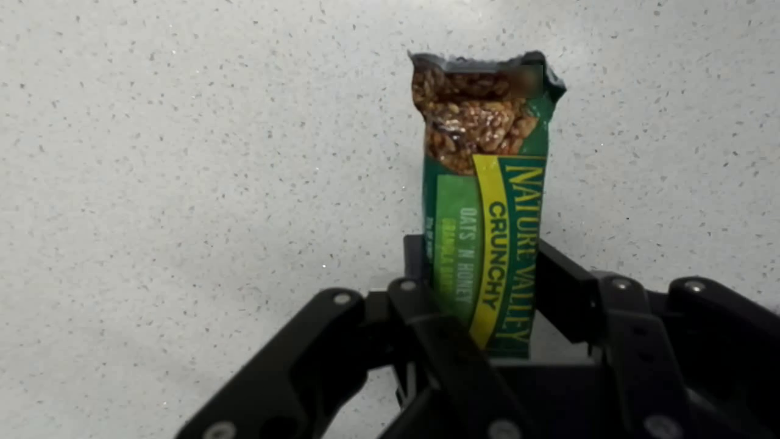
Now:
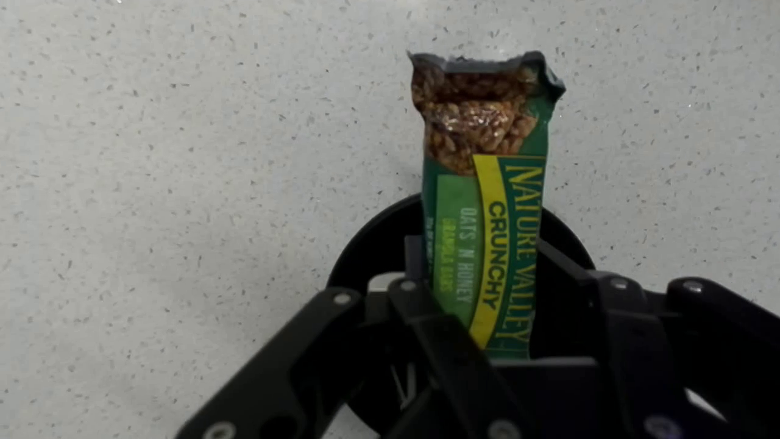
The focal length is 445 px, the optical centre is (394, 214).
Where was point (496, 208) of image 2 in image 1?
moved
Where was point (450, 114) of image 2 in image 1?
moved
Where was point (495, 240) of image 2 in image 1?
moved
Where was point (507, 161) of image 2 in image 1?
moved
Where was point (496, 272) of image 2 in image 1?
moved
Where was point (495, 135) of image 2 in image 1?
moved
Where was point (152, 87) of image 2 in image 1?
hidden
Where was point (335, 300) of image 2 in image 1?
on the gripper
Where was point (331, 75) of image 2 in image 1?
[632, 222]
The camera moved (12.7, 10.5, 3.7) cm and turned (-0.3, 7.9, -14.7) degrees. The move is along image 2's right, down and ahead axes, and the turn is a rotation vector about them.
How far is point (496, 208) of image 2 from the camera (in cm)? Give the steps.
Match in image 1: it moved, so can't triangulate
Depth ≈ 13.5 cm
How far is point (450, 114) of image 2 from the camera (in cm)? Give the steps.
Match in image 1: it moved, so can't triangulate
Depth ≈ 13.2 cm
